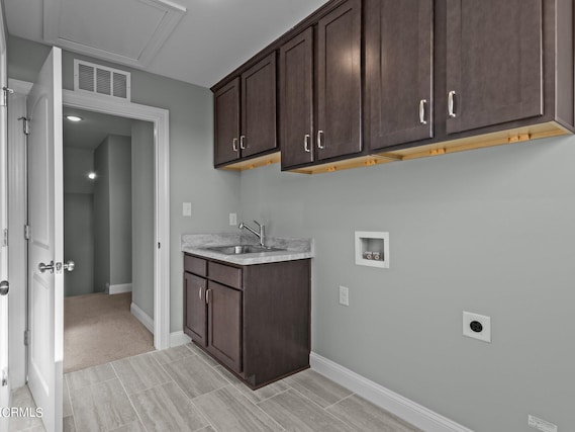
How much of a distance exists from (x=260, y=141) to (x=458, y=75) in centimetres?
146

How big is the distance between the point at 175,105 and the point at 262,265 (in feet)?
5.77

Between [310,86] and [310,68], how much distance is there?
0.39 ft

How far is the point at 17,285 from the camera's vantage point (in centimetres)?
219

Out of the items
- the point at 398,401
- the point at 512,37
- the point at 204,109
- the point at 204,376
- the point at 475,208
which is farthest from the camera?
the point at 204,109

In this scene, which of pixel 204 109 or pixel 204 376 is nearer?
pixel 204 376

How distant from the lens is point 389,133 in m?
1.66

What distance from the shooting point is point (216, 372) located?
2418 millimetres

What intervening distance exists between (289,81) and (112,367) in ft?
8.29

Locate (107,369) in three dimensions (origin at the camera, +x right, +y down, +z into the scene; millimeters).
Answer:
(-1385, 1181, 2463)

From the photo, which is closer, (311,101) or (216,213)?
(311,101)

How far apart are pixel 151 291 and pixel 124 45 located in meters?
2.37

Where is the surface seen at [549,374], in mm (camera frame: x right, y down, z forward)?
(1082, 657, 1394)

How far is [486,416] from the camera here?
1568 millimetres

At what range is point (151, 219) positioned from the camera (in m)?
3.50

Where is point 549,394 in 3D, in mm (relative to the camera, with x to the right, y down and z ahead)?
(1081, 736, 1393)

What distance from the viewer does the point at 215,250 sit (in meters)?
2.83

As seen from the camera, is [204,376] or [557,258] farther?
[204,376]

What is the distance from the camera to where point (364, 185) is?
2.12m

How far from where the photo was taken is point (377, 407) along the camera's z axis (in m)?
1.99

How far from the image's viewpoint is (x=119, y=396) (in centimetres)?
210

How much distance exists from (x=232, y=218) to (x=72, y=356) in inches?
71.1

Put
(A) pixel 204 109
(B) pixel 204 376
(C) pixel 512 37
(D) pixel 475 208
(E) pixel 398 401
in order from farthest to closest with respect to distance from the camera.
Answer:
(A) pixel 204 109
(B) pixel 204 376
(E) pixel 398 401
(D) pixel 475 208
(C) pixel 512 37
